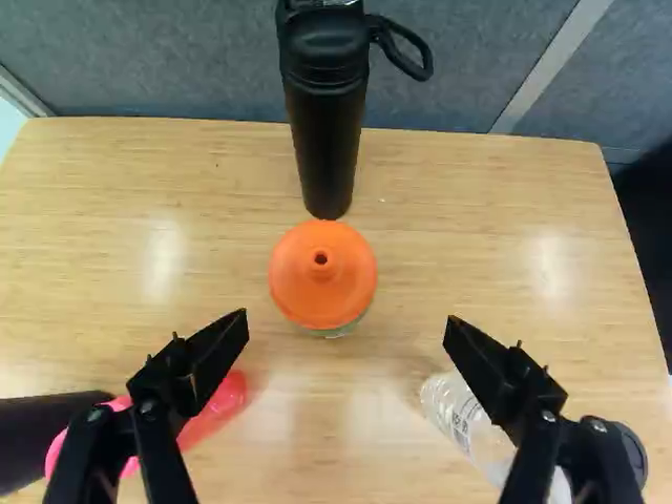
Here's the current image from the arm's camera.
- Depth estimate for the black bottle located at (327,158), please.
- The camera is 10.0 inches from the black bottle located at (327,158).
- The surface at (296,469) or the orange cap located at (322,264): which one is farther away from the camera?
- the surface at (296,469)
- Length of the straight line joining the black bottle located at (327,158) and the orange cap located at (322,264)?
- Around 6.0 inches, point to point.
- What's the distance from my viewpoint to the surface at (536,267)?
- Roughly 14.5 inches.
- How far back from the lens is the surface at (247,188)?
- Its depth is about 15.7 inches.
